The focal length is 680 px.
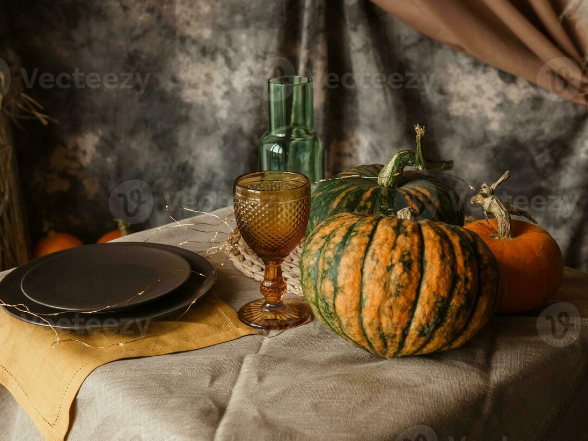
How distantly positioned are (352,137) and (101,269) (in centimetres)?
124

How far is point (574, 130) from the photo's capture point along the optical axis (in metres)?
1.76

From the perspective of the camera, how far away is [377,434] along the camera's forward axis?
0.74m

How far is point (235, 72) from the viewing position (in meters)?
2.20

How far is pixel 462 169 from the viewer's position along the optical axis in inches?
77.0

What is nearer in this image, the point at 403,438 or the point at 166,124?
the point at 403,438

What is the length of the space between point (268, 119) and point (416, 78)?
1.71 ft

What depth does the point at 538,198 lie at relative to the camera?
1860 mm

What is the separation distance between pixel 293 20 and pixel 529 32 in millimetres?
748

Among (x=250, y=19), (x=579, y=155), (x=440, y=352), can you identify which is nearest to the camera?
(x=440, y=352)

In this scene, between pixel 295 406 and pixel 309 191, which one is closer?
pixel 295 406

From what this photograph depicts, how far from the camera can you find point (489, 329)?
3.18ft

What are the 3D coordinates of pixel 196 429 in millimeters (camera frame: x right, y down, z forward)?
(-107, 229, 746)

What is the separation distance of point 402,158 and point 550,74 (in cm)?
80

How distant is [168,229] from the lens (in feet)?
4.44

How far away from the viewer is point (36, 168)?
249cm

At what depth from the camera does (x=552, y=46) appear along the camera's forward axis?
64.1 inches

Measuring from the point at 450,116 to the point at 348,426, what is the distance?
1.36 meters

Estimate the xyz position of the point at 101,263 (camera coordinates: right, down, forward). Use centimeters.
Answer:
(-31, 7, 108)

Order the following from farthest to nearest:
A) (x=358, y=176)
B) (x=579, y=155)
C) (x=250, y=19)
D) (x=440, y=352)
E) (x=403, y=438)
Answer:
1. (x=250, y=19)
2. (x=579, y=155)
3. (x=358, y=176)
4. (x=440, y=352)
5. (x=403, y=438)

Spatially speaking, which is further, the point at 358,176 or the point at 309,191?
the point at 358,176

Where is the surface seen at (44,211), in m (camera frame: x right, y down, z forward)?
(-0.93, -0.04, 2.55)

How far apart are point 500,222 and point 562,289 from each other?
20 centimetres
